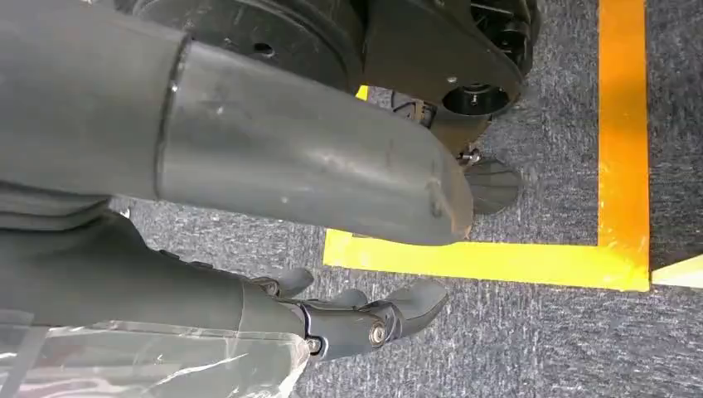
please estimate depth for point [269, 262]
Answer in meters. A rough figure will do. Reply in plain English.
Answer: Point [269, 262] has a depth from the camera of 0.77 m.
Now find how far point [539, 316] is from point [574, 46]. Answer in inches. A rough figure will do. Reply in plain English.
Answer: A string stretched from point [574, 46] to point [539, 316] would measure 18 in.
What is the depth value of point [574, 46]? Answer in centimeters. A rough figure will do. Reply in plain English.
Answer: From where the picture was taken, point [574, 46] is about 61 cm away.
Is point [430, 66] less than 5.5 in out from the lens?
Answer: no
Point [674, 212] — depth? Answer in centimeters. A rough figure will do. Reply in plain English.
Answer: The estimated depth of point [674, 212] from the camera is 50 cm.
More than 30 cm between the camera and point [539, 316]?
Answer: yes
